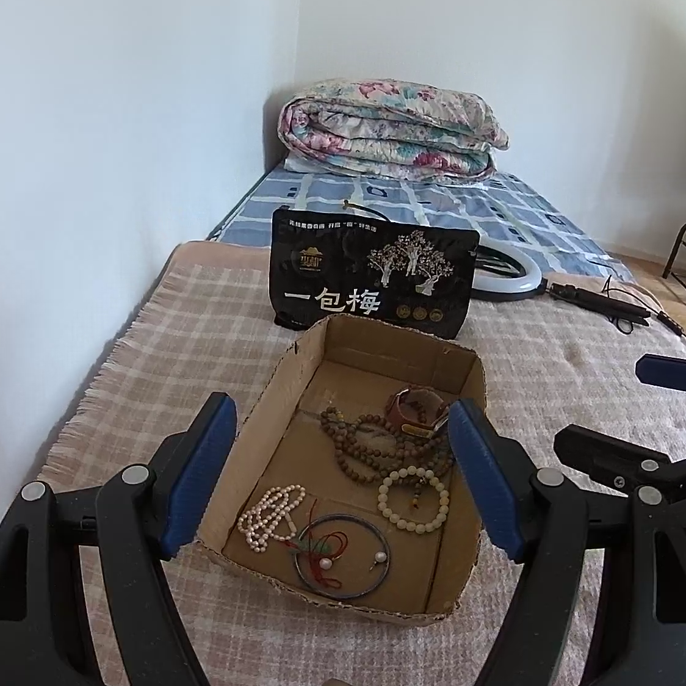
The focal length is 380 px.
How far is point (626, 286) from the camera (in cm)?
65.1
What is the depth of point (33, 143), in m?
0.232
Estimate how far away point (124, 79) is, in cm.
34.5
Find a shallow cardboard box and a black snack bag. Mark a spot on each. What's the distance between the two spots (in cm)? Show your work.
Shallow cardboard box: at (289, 382), depth: about 33.2 cm
Black snack bag: at (375, 282), depth: about 43.2 cm
Offset across the image: about 12.9 cm
Depth offset = 43.2 - 33.2 = 10.0 cm
Total distance = sqrt(offset across the image^2 + depth offset^2) = sqrt(12.9^2 + 10.0^2) = 16.3 cm
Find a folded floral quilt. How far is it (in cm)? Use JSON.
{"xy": [393, 129], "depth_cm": 108.2}
